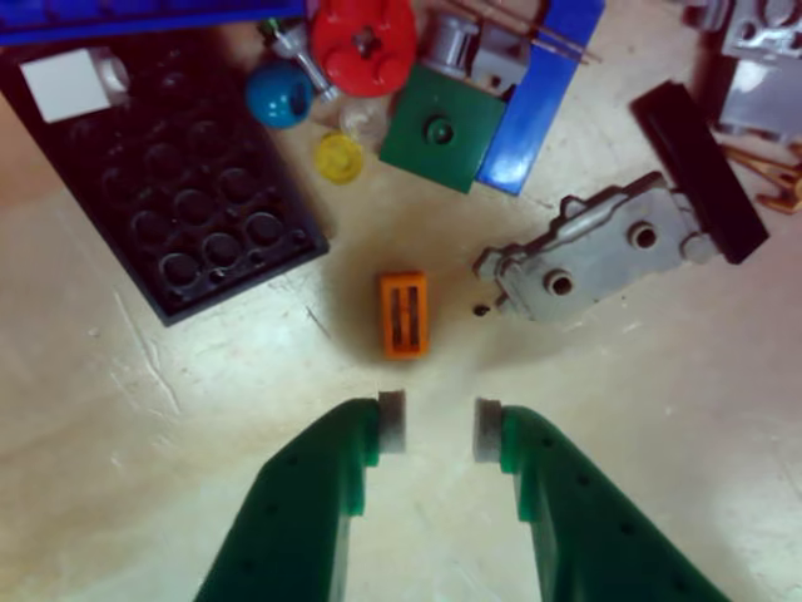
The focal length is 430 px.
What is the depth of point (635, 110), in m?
0.097
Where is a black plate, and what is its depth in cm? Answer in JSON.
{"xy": [164, 188], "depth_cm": 10.4}
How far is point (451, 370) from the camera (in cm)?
12.0
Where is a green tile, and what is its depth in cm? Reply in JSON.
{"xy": [441, 128], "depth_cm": 9.8}
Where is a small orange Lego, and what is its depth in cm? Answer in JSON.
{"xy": [402, 316], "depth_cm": 11.2}
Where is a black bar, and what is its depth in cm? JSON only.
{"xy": [698, 169], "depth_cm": 9.7}
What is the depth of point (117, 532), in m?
0.145
